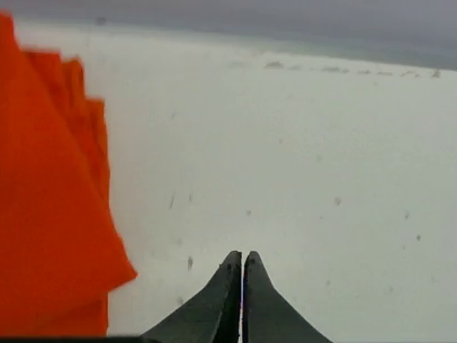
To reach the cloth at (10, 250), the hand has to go left.
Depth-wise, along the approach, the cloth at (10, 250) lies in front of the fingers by 7.9 centimetres.
